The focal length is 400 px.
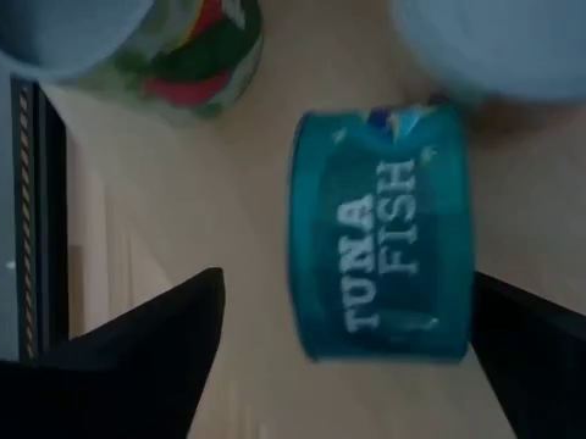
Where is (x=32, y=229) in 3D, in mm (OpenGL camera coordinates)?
(-219, -9, -343)

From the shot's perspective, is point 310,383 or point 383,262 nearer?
point 383,262

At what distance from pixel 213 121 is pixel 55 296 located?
0.921 feet

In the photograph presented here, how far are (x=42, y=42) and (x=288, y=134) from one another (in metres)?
0.074

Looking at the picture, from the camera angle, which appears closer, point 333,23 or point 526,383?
point 526,383

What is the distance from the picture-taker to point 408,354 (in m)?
0.077

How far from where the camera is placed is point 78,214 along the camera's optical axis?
1.137 ft

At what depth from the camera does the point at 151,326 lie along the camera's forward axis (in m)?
0.071

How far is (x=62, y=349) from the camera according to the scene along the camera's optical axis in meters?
0.065

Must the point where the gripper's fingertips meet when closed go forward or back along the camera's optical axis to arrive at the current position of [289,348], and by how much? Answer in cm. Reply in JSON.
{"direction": "forward", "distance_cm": 3.4}

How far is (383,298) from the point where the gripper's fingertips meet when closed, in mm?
36

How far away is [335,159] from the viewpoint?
3.00 inches

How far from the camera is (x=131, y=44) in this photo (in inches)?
3.69

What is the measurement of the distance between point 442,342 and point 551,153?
8.0cm

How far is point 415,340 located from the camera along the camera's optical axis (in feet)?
0.243

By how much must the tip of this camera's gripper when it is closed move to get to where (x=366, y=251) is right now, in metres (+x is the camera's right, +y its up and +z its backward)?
(-0.003, 0.014, 0.036)

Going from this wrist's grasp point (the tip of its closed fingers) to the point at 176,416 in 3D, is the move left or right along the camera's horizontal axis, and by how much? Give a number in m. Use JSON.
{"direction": "left", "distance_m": 0.039}

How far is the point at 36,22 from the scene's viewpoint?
0.342 feet

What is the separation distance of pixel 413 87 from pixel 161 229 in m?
0.106

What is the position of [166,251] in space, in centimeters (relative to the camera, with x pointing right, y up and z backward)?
(-4.9, -1.3, -15.6)

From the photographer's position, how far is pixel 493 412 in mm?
123

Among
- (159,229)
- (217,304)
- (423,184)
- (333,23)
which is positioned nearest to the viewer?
(423,184)

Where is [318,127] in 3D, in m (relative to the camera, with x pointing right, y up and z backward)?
(0.005, 0.019, -0.081)

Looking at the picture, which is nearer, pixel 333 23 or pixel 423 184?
pixel 423 184

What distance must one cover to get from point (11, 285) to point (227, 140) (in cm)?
167.5

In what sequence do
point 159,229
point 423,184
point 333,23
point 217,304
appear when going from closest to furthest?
1. point 423,184
2. point 217,304
3. point 333,23
4. point 159,229

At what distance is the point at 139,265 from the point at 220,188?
0.213 m
